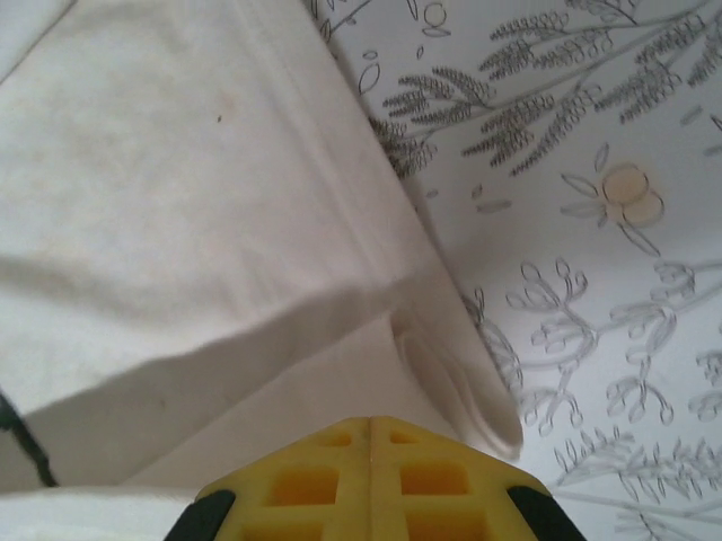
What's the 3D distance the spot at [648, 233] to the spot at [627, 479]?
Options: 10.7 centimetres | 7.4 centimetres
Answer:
7.4 centimetres
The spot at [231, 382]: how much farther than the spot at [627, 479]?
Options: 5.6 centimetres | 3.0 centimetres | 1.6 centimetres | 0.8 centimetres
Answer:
3.0 centimetres
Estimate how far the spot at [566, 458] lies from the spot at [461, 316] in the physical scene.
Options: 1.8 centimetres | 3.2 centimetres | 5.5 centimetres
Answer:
5.5 centimetres
